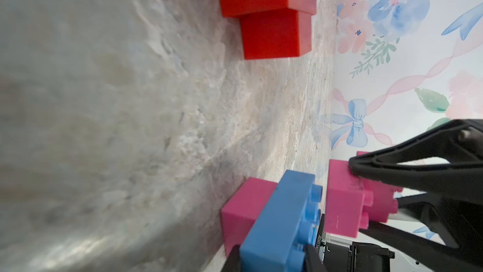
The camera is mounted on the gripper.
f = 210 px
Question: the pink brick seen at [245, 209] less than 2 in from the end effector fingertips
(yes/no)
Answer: yes

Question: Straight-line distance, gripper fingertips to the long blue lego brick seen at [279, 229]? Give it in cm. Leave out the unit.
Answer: 1.6

